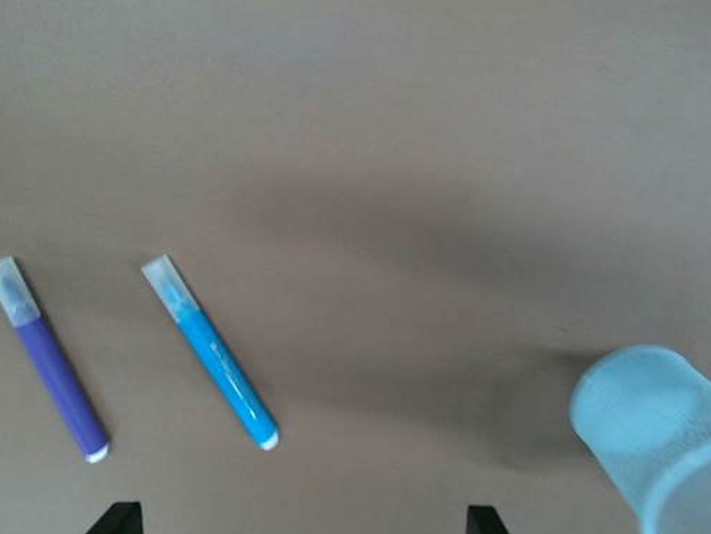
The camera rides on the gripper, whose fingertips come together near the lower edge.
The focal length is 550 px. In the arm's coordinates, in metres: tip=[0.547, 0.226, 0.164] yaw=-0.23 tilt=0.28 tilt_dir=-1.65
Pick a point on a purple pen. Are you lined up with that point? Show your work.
Purple pen: pixel (4, 276)
Spot straight below the gripper: (312, 311)
Error right in the picture ≈ -0.165 m
Error up in the picture ≈ 0.027 m
Picture right, in the arm's axes = (cos(yaw), sin(yaw)) = (cos(-0.23), sin(-0.23)) = (0.974, -0.228)
Picture up, in the arm's axes = (-sin(yaw), cos(yaw)) = (0.228, 0.974)
Move = error right × picture right + error up × picture up = -0.165 × (0.974, -0.228) + 0.027 × (0.228, 0.974) = (-0.155, 0.064) m
New position = tip + move = (0.547, 0.226) + (-0.155, 0.064) = (0.392, 0.290) m
Length of the move = √((-0.155)² + 0.064²) = 0.168 m
Lined up (within 0.02 m)? 0.168 ≥ 0.02, so no
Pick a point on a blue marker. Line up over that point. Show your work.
Blue marker: pixel (159, 272)
Spot straight below the gripper: (312, 311)
Error right in the picture ≈ -0.083 m
Error up in the picture ≈ 0.027 m
Picture right, in the arm's axes = (cos(yaw), sin(yaw)) = (cos(-0.23), sin(-0.23)) = (0.974, -0.228)
Picture up, in the arm's axes = (-sin(yaw), cos(yaw)) = (0.228, 0.974)
Move = error right × picture right + error up × picture up = -0.083 × (0.974, -0.228) + 0.027 × (0.228, 0.974) = (-0.075, 0.045) m
New position = tip + move = (0.547, 0.226) + (-0.075, 0.045) = (0.472, 0.271) m
Length of the move = √((-0.075)² + 0.045²) = 0.087 m
Lined up before the move (within 0.02 m)? 0.087 ≥ 0.02, so no
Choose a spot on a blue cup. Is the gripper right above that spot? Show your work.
Blue cup: pixel (659, 400)
Spot straight below the gripper: (312, 311)
Error right in the picture ≈ 0.187 m
Error up in the picture ≈ -0.038 m
Picture right, in the arm's axes = (cos(yaw), sin(yaw)) = (cos(-0.23), sin(-0.23)) = (0.974, -0.228)
Picture up, in the arm's axes = (-sin(yaw), cos(yaw)) = (0.228, 0.974)
Move = error right × picture right + error up × picture up = 0.187 × (0.974, -0.228) + (-0.038) × (0.228, 0.974) = (0.173, -0.080) m
New position = tip + move = (0.547, 0.226) + (0.173, -0.080) = (0.720, 0.146) m
Length of the move = √(0.173² + (-0.080)²) = 0.191 m
Lined up (within 0.02 m)? 0.191 ≥ 0.02, so no
